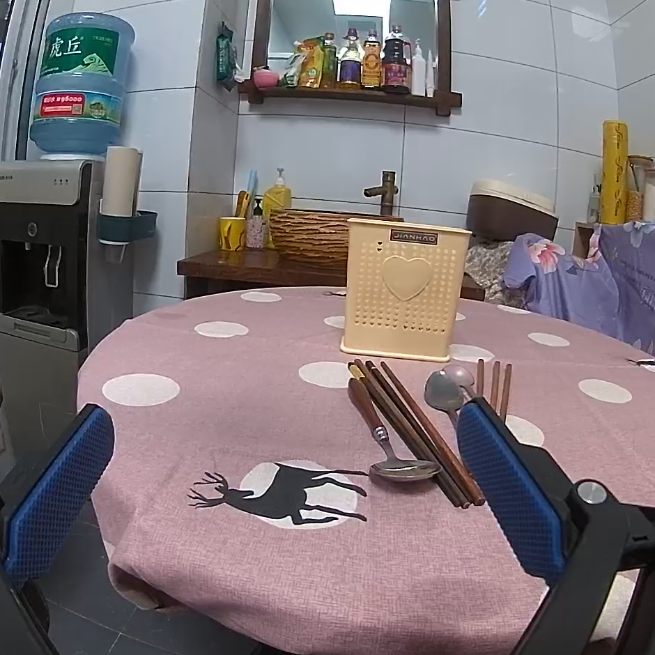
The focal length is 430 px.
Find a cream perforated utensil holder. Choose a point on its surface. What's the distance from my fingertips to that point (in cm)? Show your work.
Where the fingertips would meet: at (284, 393), depth ~ 13.1 cm
Cream perforated utensil holder: at (402, 269), depth ~ 46.2 cm
Forward = object depth - fingertip depth = 46.2 - 13.1 = 33.1 cm
Right of the fingertips ~ 13.1 cm
Down from the fingertips ~ -4.9 cm
Distance = sqrt(forward**2 + right**2 + down**2) = sqrt(33.1**2 + 13.1**2 + (-4.9)**2) = 35.9 cm
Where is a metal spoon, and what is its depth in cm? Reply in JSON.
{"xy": [398, 470], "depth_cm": 25.0}
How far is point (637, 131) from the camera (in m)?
1.070
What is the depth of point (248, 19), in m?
1.382
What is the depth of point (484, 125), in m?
1.318
